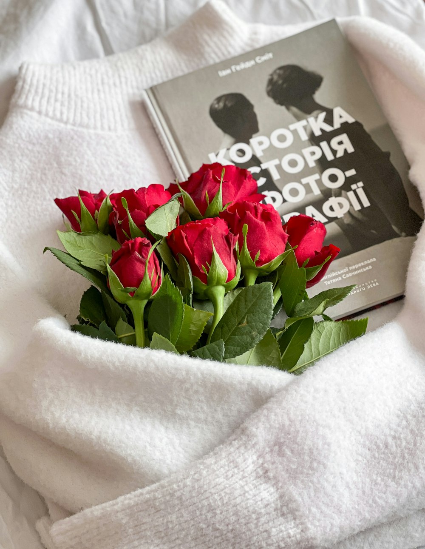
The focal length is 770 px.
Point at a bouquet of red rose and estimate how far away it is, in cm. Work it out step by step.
Position in the image: (203, 271)
Opposite edges: (58, 231), (366, 320)
Size in the image = sqrt((366 - 58)^2 + (320 - 231)^2) = 321 px
Physical size: about 19.9 cm
Depth = focal length * physical size / size in the image = 770 * 19.9 / 321 = 47.7 cm
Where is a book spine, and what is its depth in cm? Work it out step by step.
Position in the image: (165, 135)
Opposite edges: (145, 90), (185, 180)
Size in the image = sqrt((185 - 145)^2 + (180 - 90)^2) = 98 px
Physical size: about 8.6 cm
Depth = focal length * physical size / size in the image = 770 * 8.6 / 98 = 67.6 cm
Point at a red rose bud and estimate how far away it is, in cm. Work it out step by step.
Position in the image: (211, 186)
Opposite edges: (169, 187), (255, 185)
Size in the image = sqrt((255 - 169)^2 + (187 - 185)^2) = 86 px
Physical size: about 5.6 cm
Depth = focal length * physical size / size in the image = 770 * 5.6 / 86 = 50.1 cm
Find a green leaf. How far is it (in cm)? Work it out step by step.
Position in the image: (328, 339)
Opposite edges: (289, 371), (366, 318)
Size in the image = sqrt((366 - 289)^2 + (371 - 318)^2) = 93 px
Physical size: about 6.3 cm
Depth = focal length * physical size / size in the image = 770 * 6.3 / 93 = 52.2 cm
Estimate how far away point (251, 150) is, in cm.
65.8
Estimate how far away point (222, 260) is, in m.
0.46
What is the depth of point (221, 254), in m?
0.45
